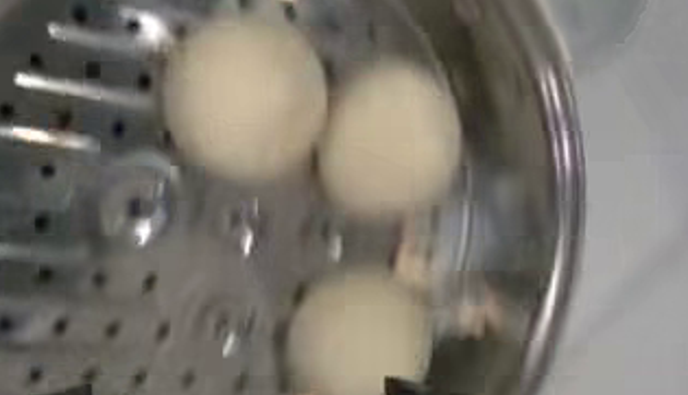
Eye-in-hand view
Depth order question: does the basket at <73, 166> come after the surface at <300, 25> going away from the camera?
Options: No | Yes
No
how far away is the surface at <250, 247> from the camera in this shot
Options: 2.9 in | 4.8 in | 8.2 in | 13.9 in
13.9 in
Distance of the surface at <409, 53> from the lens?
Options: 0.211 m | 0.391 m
0.391 m
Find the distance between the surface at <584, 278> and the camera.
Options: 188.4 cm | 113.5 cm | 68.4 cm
68.4 cm
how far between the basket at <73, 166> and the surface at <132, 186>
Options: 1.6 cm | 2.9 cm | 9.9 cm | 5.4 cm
2.9 cm
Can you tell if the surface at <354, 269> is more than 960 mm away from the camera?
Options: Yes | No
No
